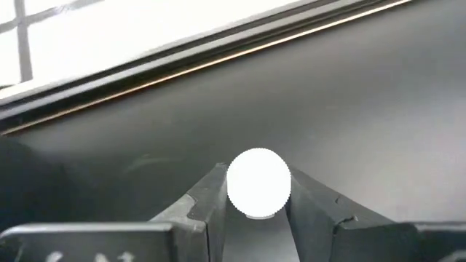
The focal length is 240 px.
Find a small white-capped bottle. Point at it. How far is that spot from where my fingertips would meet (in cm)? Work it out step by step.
Where the fingertips would meet: at (256, 174), depth ≈ 11.0 cm
Small white-capped bottle: at (259, 184), depth ≈ 9.9 cm
Ahead = object depth - fingertip depth = 9.9 - 11.0 = -1.1 cm
Right of the fingertips ≈ 0.0 cm
Down from the fingertips ≈ 0.2 cm
Distance = √(ahead² + right² + down²) = √((-1.1)² + 0.0² + 0.2²) = 1.1 cm
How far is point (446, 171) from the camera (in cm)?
17.7
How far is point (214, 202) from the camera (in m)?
0.070
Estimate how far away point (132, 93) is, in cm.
21.0
